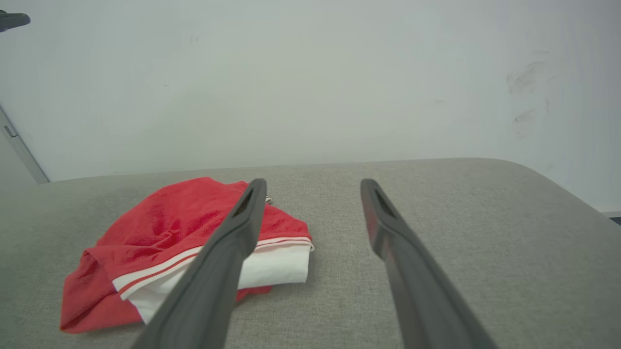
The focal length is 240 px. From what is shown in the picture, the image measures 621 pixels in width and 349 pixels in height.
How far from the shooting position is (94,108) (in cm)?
61.9

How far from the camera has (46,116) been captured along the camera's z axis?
0.643 m

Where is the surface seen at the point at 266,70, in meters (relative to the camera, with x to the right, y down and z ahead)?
(-0.100, -0.236, 0.545)

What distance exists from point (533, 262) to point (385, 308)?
16.1cm

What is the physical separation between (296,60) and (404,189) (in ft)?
1.222

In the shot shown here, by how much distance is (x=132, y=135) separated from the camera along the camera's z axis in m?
0.647

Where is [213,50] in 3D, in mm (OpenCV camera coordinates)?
(-218, -279, 534)

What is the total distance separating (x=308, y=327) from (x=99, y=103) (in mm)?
767

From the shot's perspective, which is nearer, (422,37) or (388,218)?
(388,218)

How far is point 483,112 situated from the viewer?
21.57 inches

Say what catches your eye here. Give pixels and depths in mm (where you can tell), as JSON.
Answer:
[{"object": "thin grey strip", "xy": [19, 146]}, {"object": "garment", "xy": [170, 228], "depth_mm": 231}]

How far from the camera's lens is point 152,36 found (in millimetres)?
528

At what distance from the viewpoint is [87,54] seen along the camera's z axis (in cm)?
55.5

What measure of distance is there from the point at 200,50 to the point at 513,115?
75.0cm

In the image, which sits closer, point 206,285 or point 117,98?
point 206,285

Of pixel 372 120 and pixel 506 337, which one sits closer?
pixel 506 337

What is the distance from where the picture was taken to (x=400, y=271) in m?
0.068

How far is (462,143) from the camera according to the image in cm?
58.6
